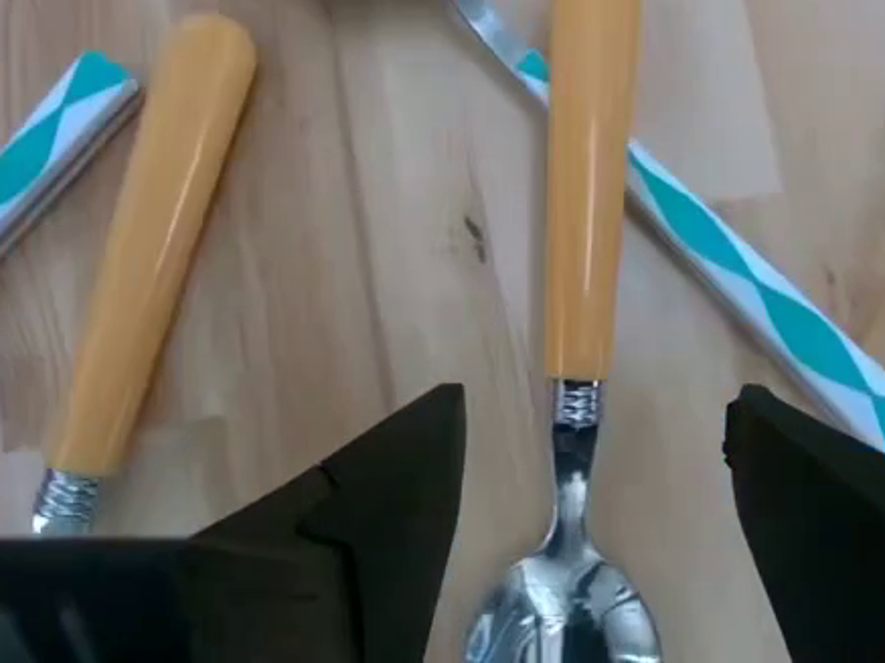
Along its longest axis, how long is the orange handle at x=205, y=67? It comes to about 3.9 in.
